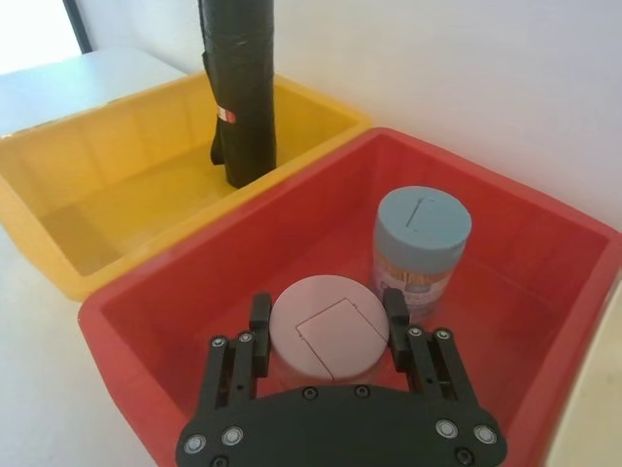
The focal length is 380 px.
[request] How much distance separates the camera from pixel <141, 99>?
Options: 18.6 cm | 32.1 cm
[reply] 32.1 cm
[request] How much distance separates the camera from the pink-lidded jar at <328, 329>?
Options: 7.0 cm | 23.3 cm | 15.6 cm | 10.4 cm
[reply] 15.6 cm
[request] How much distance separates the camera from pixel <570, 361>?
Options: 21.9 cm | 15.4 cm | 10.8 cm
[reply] 15.4 cm
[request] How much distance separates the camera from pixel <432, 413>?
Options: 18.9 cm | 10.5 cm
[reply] 10.5 cm
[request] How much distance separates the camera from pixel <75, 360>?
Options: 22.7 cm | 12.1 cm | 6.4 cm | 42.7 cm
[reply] 22.7 cm
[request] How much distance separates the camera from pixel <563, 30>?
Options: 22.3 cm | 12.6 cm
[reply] 22.3 cm
